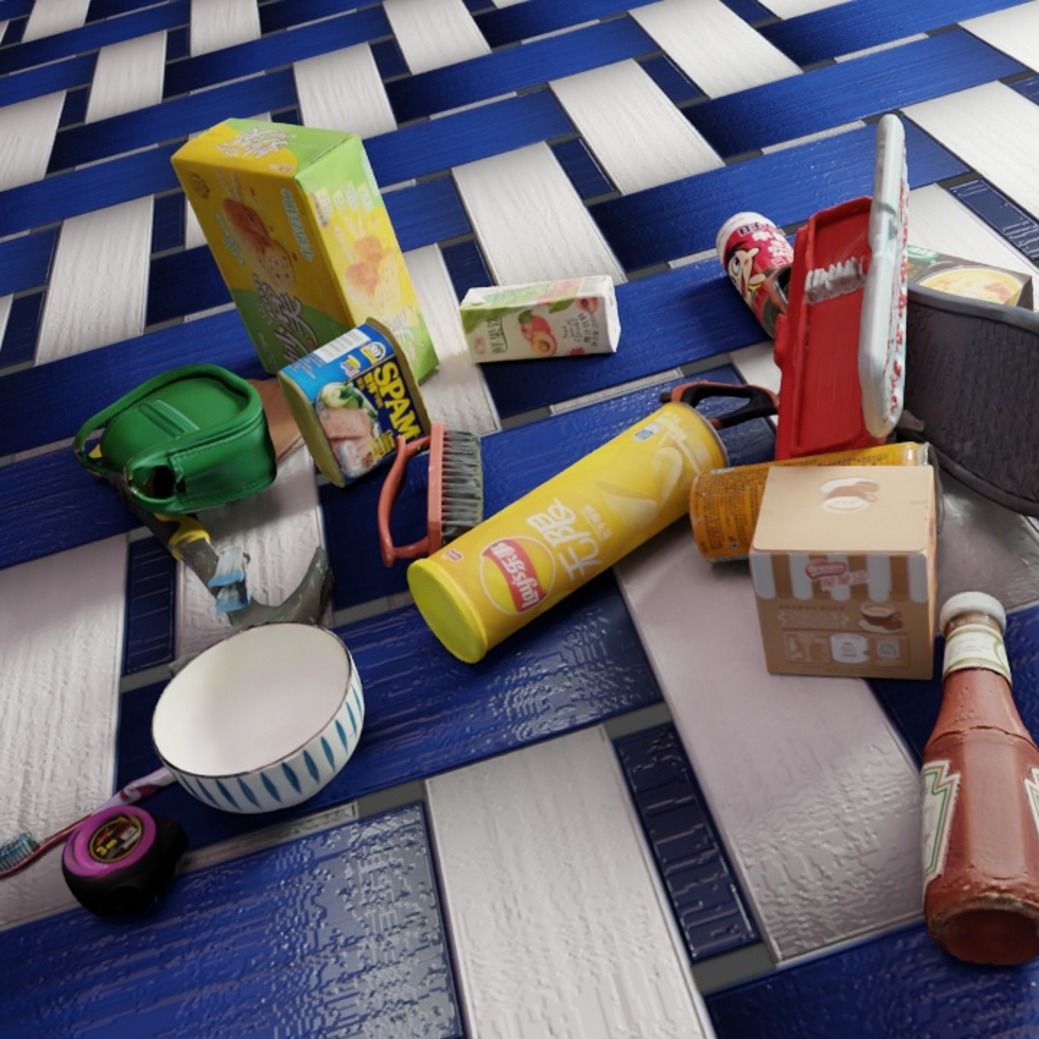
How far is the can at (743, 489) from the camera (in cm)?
80.3
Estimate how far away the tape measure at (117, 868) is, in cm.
71.7
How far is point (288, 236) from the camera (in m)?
1.02
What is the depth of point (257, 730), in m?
0.72
